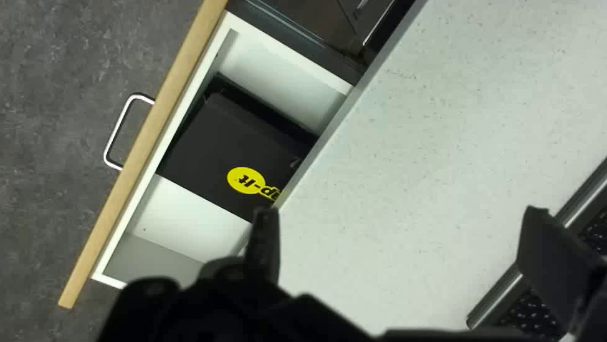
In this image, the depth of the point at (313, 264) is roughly 0.516 metres.
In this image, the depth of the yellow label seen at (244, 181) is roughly 0.586 metres.
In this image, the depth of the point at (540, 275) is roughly 0.146 metres.
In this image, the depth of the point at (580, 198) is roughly 0.483 metres.
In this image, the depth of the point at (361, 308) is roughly 0.555 metres.
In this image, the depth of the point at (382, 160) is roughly 0.452 metres.
